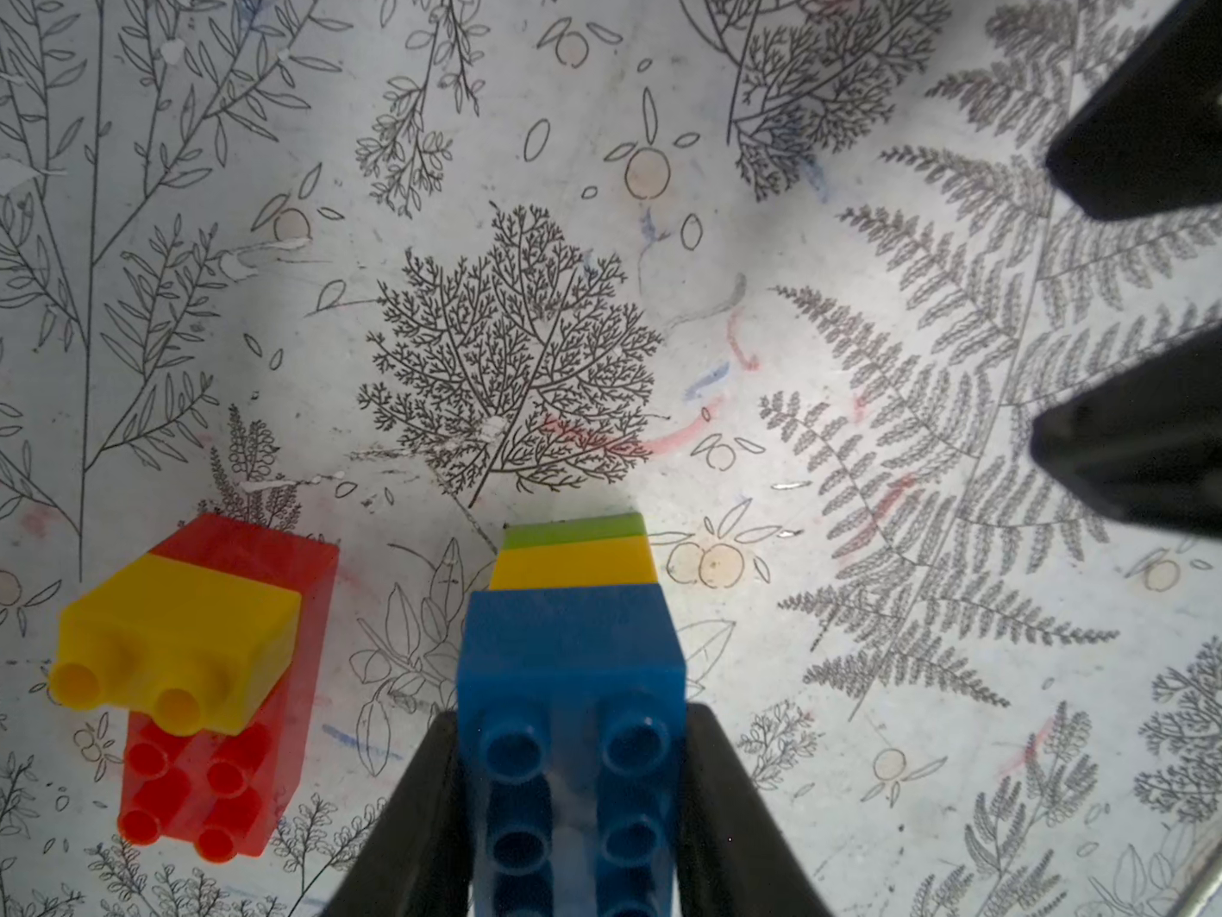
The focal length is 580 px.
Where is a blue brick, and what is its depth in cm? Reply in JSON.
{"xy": [574, 667], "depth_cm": 7.9}
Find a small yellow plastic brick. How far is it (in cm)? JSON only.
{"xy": [178, 638], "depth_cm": 9.6}
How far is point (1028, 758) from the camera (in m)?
0.143
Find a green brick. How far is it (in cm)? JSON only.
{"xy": [609, 526], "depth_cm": 12.7}
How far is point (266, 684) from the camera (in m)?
0.106
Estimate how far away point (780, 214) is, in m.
0.117
